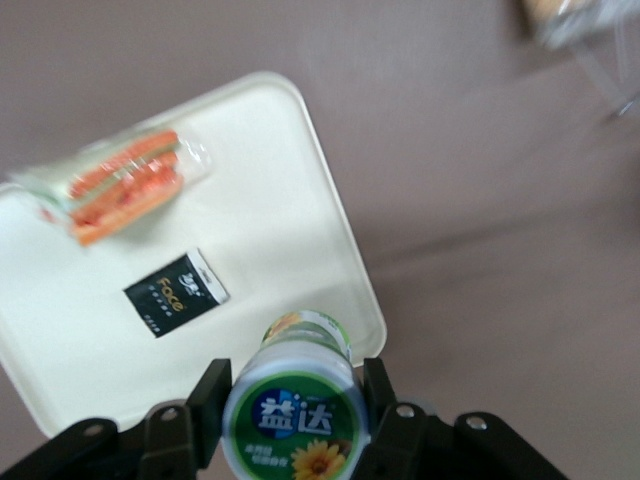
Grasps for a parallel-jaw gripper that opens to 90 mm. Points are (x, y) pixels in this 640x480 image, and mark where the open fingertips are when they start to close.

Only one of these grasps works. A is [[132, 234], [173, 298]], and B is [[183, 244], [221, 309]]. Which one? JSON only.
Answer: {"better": "B", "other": "finger_hits_object"}

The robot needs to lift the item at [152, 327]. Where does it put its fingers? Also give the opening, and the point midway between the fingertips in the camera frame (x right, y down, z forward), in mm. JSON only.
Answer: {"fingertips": [[157, 255], [202, 323]], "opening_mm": 75, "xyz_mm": [-133, 46, 356]}

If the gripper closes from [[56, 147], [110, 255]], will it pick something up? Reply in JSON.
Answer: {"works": true}

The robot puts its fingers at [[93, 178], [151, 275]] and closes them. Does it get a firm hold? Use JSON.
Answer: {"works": false, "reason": "finger_hits_object"}

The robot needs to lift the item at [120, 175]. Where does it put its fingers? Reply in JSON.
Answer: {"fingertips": [[70, 146], [125, 248]]}

